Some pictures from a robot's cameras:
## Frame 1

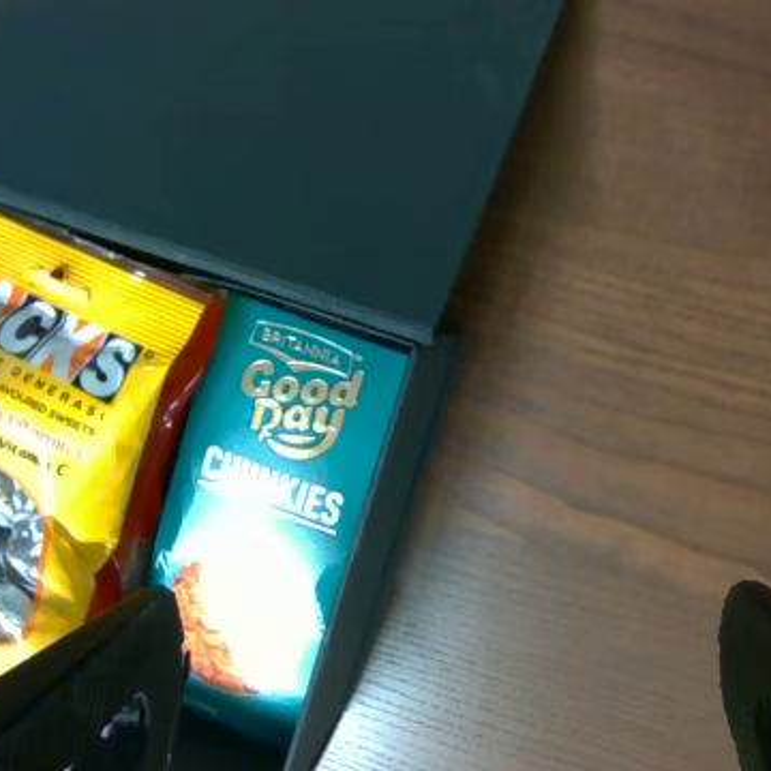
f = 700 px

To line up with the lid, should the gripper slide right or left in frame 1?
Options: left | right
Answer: left
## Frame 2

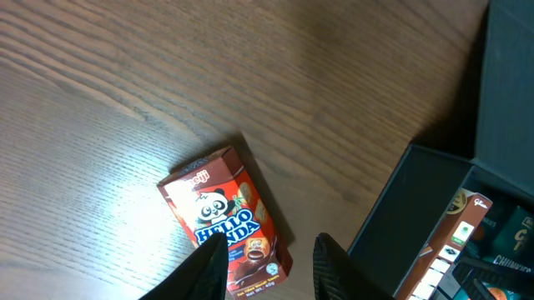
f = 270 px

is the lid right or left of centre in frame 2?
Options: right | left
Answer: right
